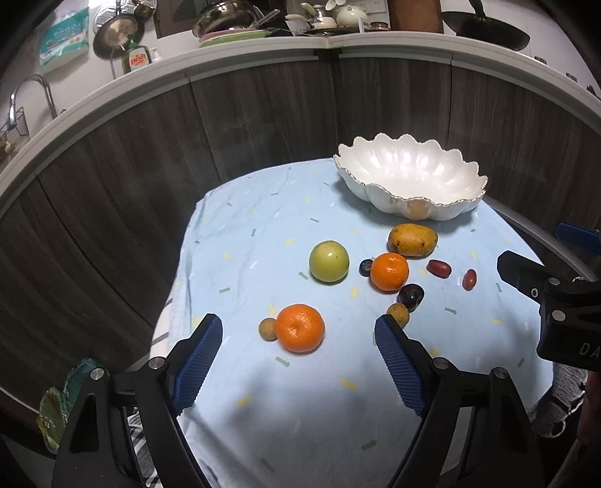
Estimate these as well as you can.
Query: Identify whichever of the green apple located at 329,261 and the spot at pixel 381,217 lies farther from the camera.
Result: The spot at pixel 381,217.
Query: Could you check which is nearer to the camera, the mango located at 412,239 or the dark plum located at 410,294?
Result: The dark plum.
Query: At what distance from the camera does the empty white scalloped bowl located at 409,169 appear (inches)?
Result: 17.2 in.
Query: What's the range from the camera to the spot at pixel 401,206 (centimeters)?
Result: 28.7 cm.
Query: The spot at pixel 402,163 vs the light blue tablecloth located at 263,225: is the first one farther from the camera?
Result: Yes.
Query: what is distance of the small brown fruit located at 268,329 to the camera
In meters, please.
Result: 0.225 m.
